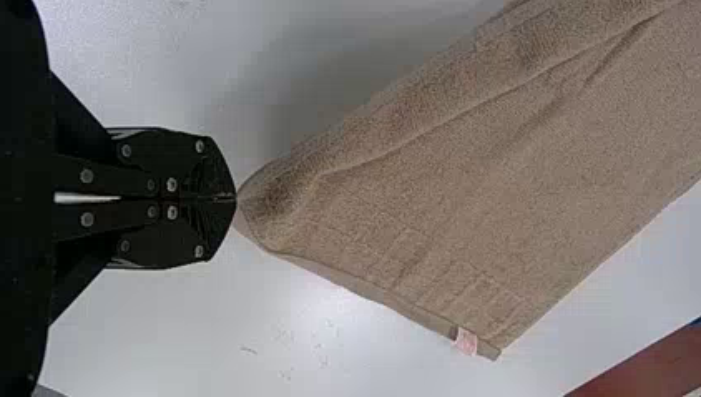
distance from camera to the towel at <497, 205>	289 millimetres
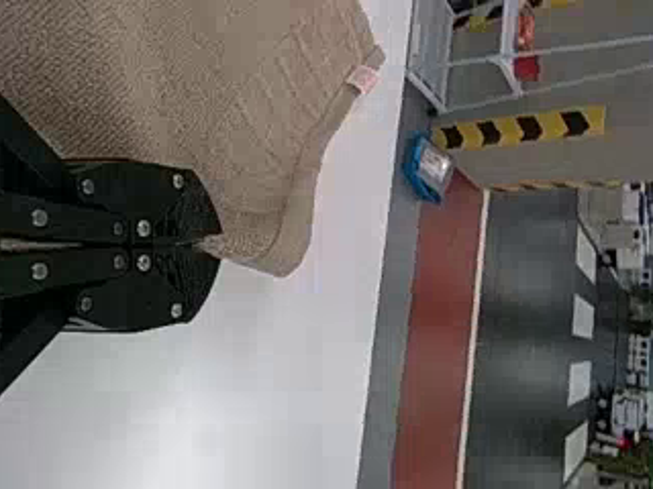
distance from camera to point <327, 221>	354 millimetres
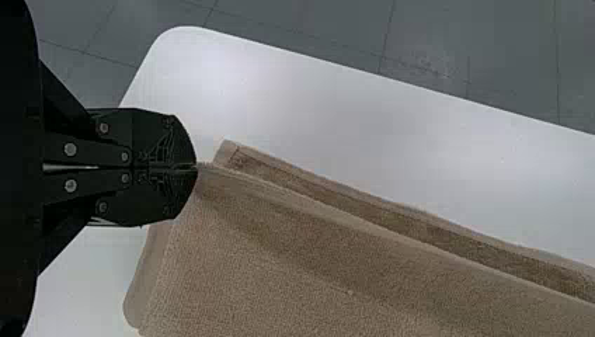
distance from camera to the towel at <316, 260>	259 millimetres
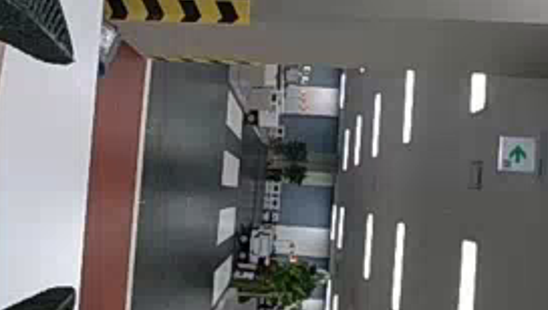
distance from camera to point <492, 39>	2302 millimetres
